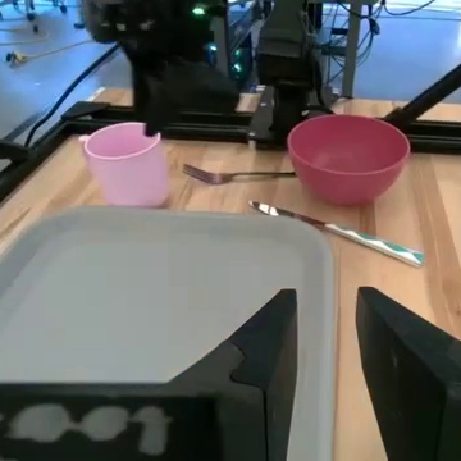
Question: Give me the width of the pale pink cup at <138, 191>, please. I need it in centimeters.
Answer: 8.5

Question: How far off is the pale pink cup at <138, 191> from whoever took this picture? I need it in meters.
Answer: 0.512

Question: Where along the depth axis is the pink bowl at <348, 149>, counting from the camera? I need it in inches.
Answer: 23.4

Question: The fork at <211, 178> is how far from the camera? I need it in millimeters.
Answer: 588

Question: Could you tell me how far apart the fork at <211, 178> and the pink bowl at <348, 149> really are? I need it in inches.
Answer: 7.9

